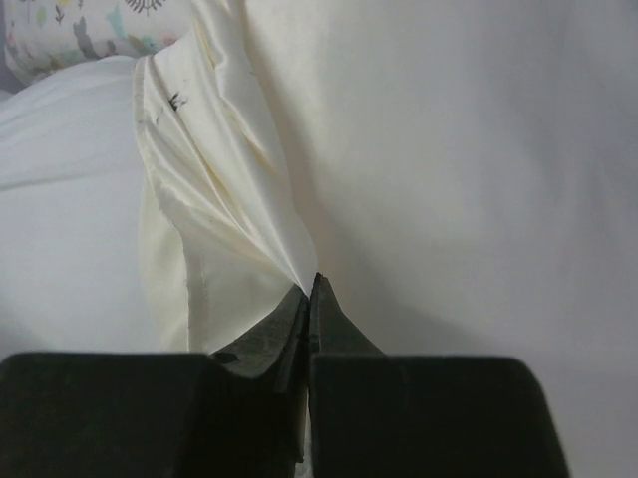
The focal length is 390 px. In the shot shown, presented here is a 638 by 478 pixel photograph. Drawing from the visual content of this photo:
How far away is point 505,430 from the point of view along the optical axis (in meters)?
0.030

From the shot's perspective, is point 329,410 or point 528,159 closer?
point 329,410

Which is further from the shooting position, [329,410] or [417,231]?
[417,231]

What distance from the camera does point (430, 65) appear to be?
0.210 m

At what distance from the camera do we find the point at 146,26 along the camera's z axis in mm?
406

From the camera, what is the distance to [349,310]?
206 millimetres

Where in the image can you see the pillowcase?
(219,199)

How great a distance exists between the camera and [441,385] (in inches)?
1.26

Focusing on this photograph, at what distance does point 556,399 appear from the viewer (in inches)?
7.35

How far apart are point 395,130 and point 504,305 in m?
0.106

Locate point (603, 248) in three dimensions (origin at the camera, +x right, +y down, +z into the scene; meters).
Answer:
(0.138, 0.006, 0.193)

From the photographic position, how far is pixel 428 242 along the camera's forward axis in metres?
0.201

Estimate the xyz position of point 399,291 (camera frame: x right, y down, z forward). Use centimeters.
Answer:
(3.8, 2.8, 20.5)

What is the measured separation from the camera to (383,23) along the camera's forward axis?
0.702 feet

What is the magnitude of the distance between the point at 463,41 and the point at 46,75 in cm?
63.9

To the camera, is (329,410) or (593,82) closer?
(329,410)

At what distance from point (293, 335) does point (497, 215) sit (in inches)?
5.71

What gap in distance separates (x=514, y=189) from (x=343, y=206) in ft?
0.286
